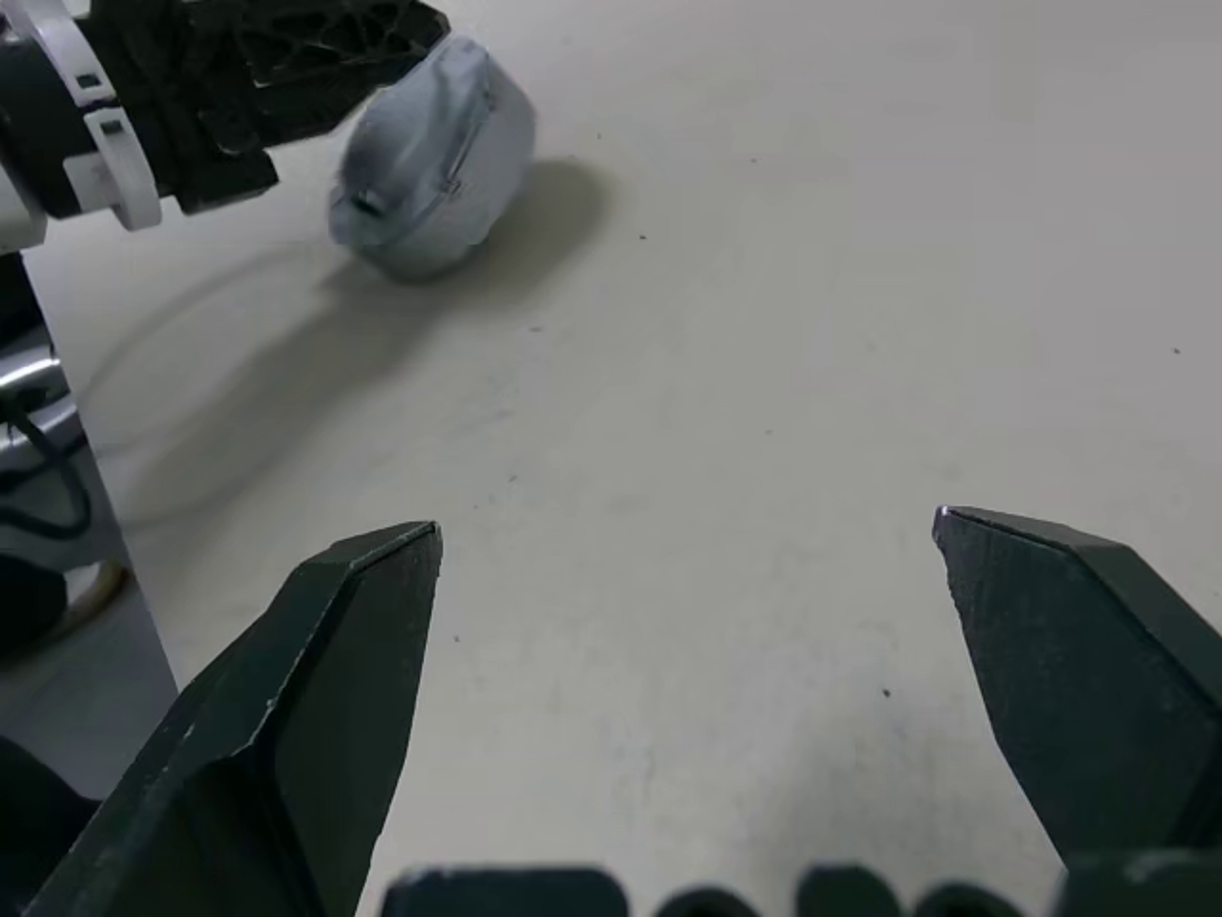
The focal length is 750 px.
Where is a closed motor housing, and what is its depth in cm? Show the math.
Location: (424, 155)
Opposite edges: (366, 258), (500, 65)
Span in pixels = sqrt((500 - 366)^2 + (258 - 65)^2) = 235 px
Physical span: about 8.1 cm
Depth = focal length * physical span / span in pixels = 750 * 8.1 / 235 = 25.9 cm
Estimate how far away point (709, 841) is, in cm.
14.0
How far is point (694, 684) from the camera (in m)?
0.16
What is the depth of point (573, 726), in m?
0.16
